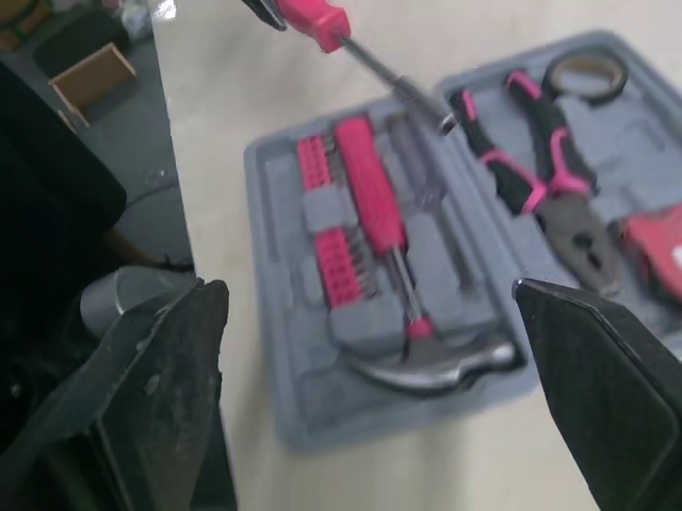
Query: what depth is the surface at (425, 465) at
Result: Maybe 7.4 inches.
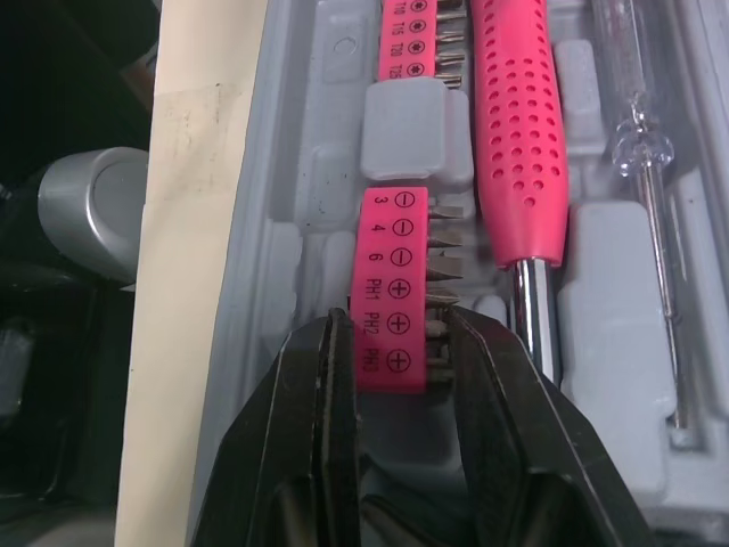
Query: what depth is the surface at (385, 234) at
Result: Maybe 4.1 inches.
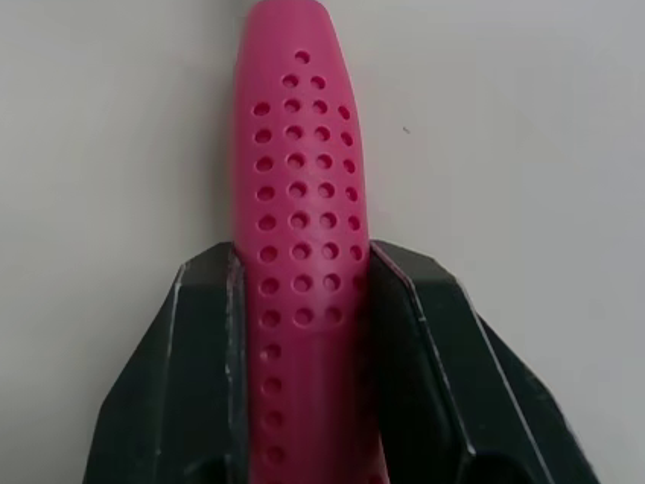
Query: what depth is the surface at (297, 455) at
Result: Maybe 3.1 inches.
